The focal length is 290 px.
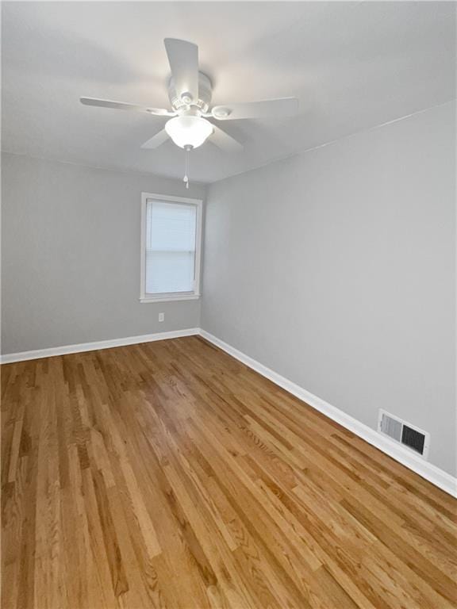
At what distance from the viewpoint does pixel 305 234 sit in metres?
2.79

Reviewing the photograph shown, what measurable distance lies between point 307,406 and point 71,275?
3.22 meters

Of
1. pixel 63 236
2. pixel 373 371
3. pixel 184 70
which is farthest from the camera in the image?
pixel 63 236

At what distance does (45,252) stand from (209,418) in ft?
9.18

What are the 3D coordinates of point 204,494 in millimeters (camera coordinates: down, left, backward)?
(1142, 145, -1737)

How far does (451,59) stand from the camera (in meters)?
1.43

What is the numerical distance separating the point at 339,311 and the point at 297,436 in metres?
1.10

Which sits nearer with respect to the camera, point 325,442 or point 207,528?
point 207,528

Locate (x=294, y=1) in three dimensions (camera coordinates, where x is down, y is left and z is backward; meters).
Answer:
(-1.19, -0.26, -1.13)

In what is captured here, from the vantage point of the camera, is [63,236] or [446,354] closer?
[446,354]

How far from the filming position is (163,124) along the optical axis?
7.47ft

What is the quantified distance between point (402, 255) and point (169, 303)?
328 cm

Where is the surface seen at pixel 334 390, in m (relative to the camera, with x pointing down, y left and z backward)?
(0.77, -0.95, -2.59)

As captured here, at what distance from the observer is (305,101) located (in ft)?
6.12

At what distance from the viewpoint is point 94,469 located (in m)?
1.90

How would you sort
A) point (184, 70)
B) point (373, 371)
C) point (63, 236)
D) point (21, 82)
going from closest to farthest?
point (184, 70) → point (21, 82) → point (373, 371) → point (63, 236)

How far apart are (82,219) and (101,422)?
2.54 m

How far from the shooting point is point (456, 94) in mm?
1694

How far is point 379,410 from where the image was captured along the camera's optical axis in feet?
7.32

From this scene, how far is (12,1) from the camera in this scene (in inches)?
45.9

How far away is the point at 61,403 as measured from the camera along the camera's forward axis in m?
2.65

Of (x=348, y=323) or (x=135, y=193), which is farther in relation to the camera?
(x=135, y=193)

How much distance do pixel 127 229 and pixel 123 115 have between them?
6.50 feet
